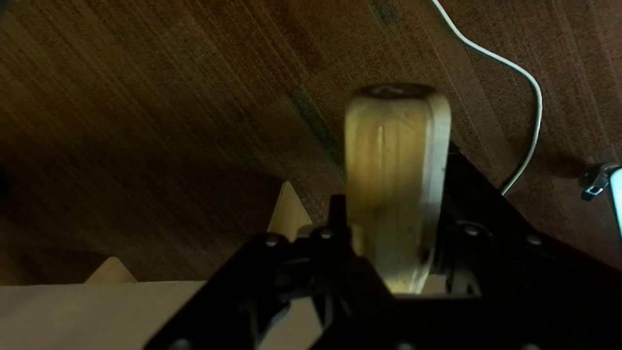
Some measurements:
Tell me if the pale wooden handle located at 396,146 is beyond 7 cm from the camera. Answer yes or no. Yes
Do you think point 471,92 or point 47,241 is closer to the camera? Point 471,92
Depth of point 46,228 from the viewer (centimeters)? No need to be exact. Approx. 116 cm
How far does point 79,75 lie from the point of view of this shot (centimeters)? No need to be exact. Approx. 95 cm
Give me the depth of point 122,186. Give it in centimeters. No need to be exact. Approx. 109 cm
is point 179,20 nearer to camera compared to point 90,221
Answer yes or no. Yes
